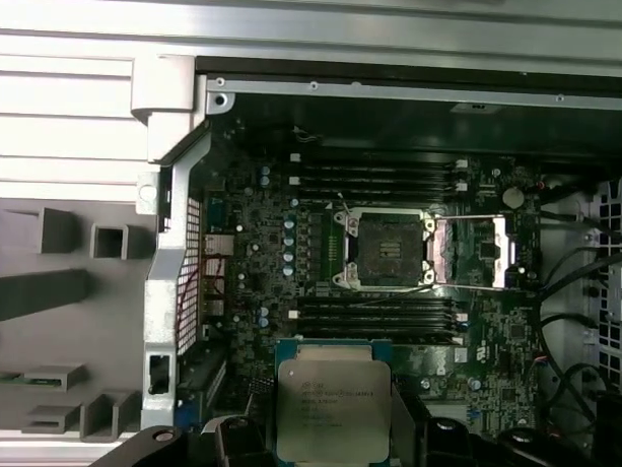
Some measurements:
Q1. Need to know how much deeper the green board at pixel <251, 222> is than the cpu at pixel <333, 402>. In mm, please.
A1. Approx. 209 millimetres

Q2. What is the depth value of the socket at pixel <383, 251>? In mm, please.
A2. Approx. 364 millimetres

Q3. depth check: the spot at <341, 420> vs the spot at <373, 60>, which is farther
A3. The spot at <373, 60>

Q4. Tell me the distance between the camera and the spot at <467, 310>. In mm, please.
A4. Approx. 368 millimetres

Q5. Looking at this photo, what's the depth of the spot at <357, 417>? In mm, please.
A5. Approx. 150 millimetres

